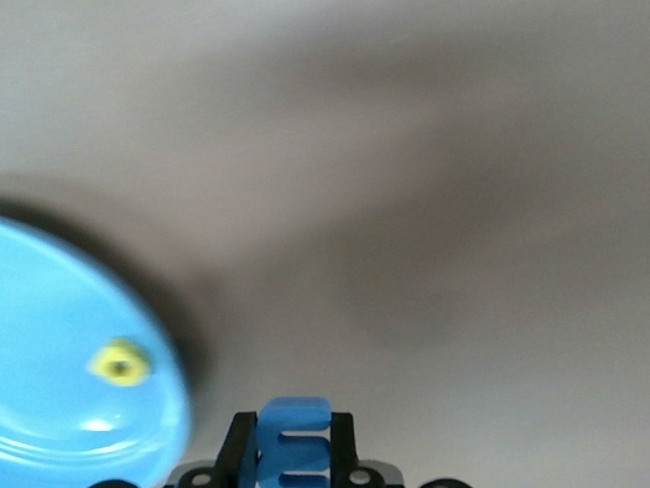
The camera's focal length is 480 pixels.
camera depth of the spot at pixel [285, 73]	18.7cm
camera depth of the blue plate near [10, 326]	25.1cm
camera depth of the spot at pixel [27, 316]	24.7cm
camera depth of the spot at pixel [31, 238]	20.0cm
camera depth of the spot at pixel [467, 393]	25.1cm
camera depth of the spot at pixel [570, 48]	17.5cm
